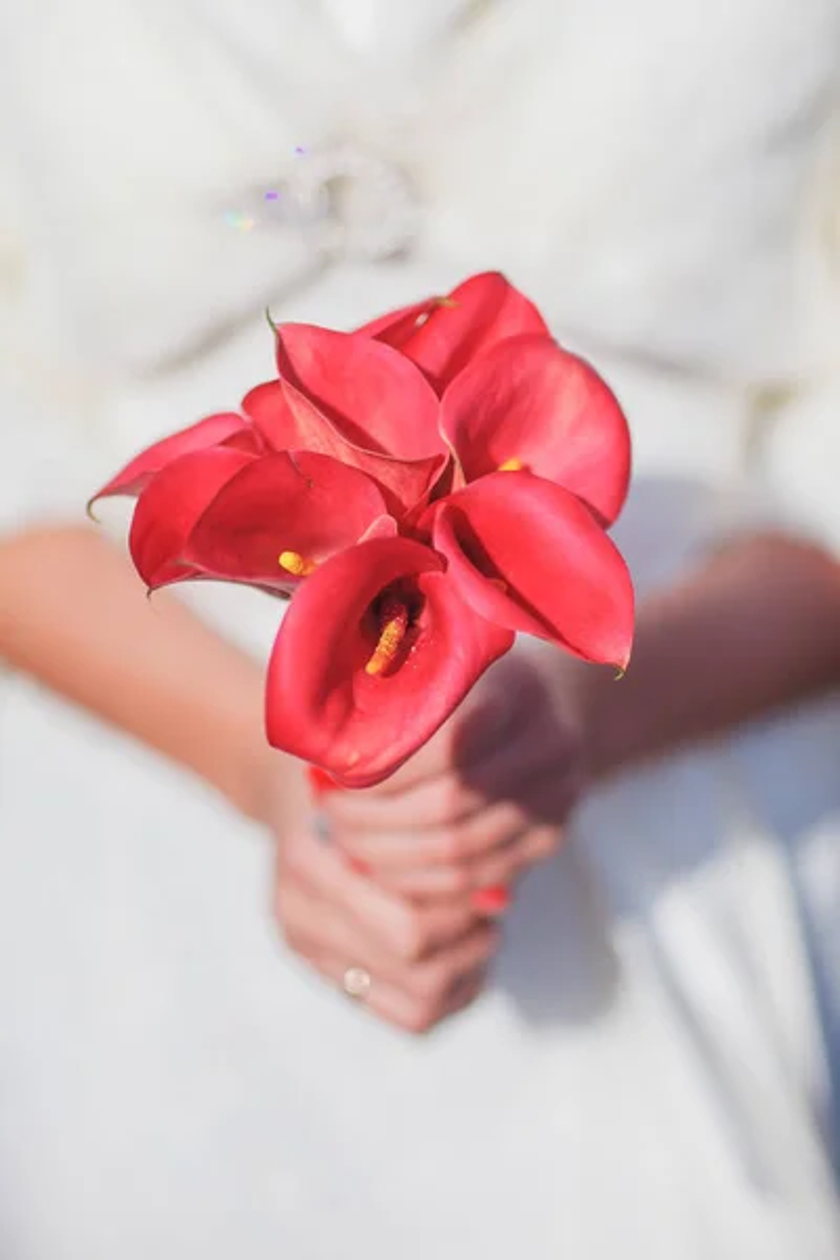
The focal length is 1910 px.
Estimate the distance between the camera and the red flower petal at [347, 643]. (Unit: millimeters)
581 mm
Which is nearer to us in this shot, the spot at pixel [284, 17] or the bouquet of red calla lily at [402, 517]?
the bouquet of red calla lily at [402, 517]
Give me the depth of the spot at pixel [553, 45]. (Unit: millimeters)
848 mm
Tell me the distance between the camera and the spot at pixel [496, 561]. (Unit: millimeters)
592 mm
Work out how far the spot at pixel [576, 418] is from the camera's viewpoint. (Unit: millimeters)
627 mm
What's the distance between the bouquet of red calla lily at [402, 517] and the red flower petal at [347, 643]? (Unit: millimeters)
45 mm
